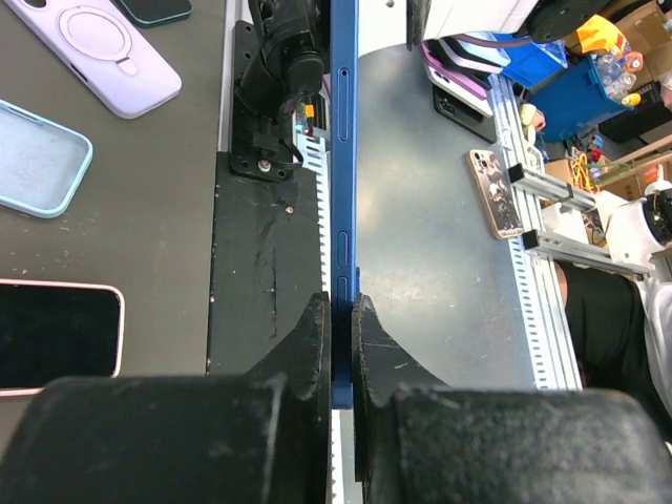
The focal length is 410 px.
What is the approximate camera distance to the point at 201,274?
0.363 meters

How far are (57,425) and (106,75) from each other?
412 mm

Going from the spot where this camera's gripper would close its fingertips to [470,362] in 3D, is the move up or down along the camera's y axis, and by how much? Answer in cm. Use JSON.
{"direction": "down", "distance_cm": 12.1}

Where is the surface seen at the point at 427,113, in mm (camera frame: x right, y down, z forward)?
(134, -216, 635)

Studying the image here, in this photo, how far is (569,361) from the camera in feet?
2.145

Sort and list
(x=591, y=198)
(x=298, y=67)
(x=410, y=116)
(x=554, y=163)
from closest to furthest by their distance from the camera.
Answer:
(x=298, y=67) < (x=410, y=116) < (x=591, y=198) < (x=554, y=163)

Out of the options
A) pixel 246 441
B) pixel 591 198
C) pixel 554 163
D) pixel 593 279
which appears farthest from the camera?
pixel 554 163

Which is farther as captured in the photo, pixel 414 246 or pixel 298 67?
pixel 414 246

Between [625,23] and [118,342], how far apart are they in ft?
12.985

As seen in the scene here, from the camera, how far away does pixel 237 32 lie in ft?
1.512

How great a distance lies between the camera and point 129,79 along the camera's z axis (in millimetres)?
370

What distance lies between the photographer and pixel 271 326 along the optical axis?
38.3 centimetres

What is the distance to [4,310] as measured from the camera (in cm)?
26.9

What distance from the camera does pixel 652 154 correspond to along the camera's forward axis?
2.948 meters

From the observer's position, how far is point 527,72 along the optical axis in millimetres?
825

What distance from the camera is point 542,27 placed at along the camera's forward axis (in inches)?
15.70

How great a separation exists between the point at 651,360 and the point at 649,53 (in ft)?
11.010

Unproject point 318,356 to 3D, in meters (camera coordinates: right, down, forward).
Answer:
(-0.005, 0.023, 0.089)

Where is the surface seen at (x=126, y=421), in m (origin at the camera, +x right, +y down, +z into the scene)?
(-0.017, 0.013, 0.032)

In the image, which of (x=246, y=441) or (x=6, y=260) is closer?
(x=246, y=441)

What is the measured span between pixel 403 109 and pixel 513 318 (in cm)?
34.8

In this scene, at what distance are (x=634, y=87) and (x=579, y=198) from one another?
3.322 metres

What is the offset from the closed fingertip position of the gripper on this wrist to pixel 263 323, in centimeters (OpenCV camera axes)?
(-7.3, 4.7, 23.0)

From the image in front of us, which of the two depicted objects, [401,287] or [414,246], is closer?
[401,287]

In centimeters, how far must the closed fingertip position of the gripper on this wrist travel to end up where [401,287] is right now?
35.2

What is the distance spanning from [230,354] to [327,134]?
287 mm

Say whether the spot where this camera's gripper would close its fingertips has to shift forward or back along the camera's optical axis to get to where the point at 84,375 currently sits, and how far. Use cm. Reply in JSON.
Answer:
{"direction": "forward", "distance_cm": 13.5}
